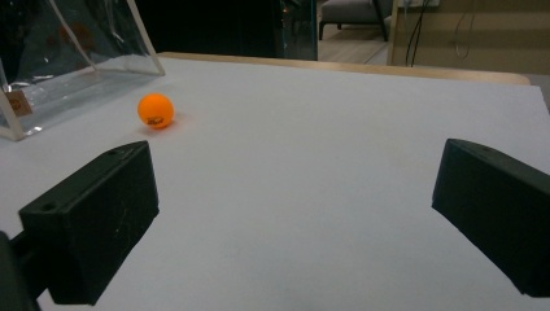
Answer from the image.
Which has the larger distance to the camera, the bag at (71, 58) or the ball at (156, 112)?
The bag lies farther out.
